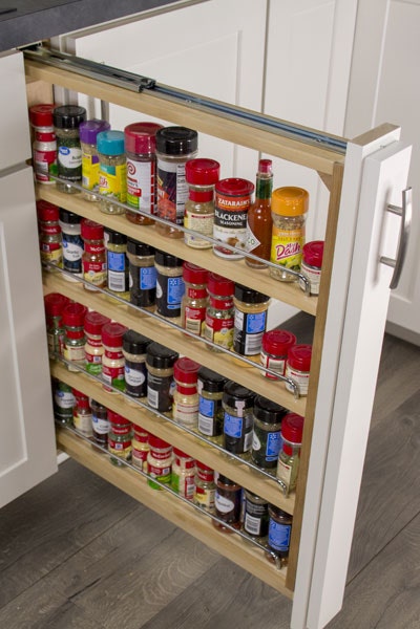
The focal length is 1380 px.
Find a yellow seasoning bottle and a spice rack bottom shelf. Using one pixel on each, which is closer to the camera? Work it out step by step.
Yellow seasoning bottle: pixel (288, 231), depth: about 163.7 cm
Spice rack bottom shelf: pixel (174, 512), depth: about 194.4 cm
Depths: 163.7 < 194.4
Closer to the camera: yellow seasoning bottle
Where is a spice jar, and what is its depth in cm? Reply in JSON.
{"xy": [141, 171], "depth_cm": 173.8}
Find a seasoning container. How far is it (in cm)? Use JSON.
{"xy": [173, 175], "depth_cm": 171.2}
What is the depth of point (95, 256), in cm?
189.0
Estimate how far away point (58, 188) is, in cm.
186.3
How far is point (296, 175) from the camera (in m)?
2.302
